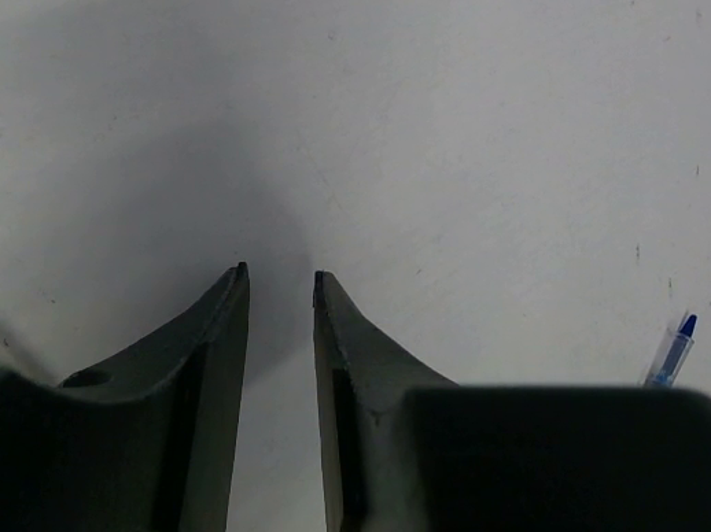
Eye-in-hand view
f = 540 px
the blue pen lateral offset = 19.4 cm to the right
the blue pen range from camera = 26.8 cm
